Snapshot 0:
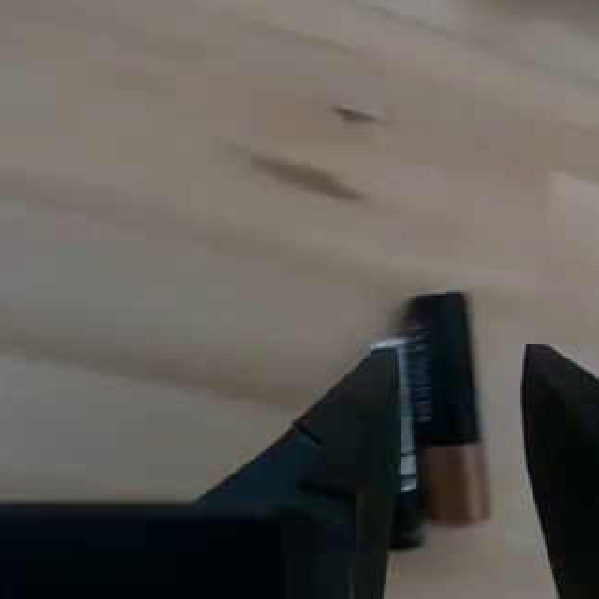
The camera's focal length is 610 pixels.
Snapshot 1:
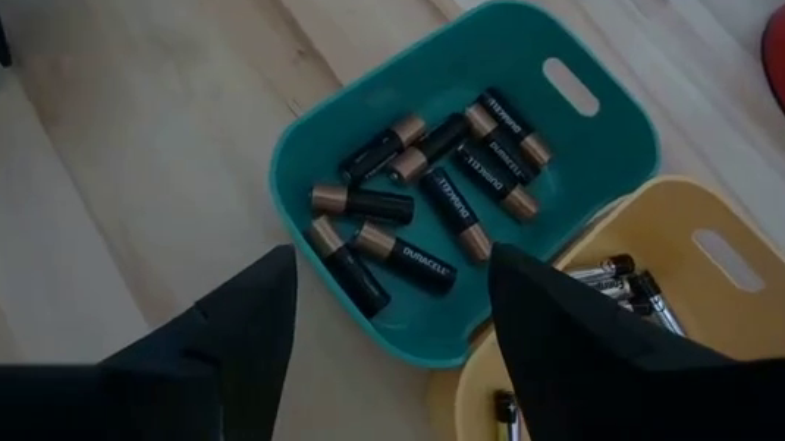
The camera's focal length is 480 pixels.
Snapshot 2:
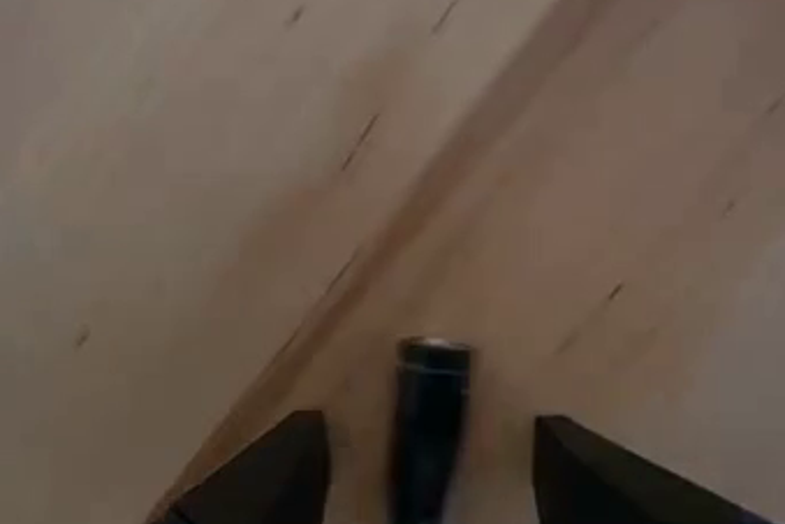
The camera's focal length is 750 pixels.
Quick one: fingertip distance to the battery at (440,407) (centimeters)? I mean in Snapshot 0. Approximately 2.3 centimeters.
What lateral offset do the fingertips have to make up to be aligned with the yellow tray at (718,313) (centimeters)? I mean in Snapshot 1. 16.1 centimeters to the right.
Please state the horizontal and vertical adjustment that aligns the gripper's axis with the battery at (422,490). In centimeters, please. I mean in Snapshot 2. 0.0 centimeters to the left, 0.4 centimeters down.
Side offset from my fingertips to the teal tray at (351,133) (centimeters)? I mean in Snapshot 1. 0.6 centimeters to the left.
